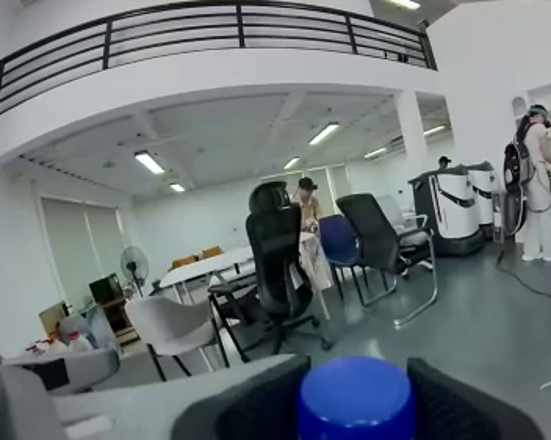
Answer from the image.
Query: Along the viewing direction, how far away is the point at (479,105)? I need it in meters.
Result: Approx. 2.38 m
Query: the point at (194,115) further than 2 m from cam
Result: Yes
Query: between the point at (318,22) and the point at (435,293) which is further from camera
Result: The point at (318,22)
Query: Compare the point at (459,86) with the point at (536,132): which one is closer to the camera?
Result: The point at (536,132)
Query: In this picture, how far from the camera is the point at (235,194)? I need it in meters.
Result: Approx. 6.38 m
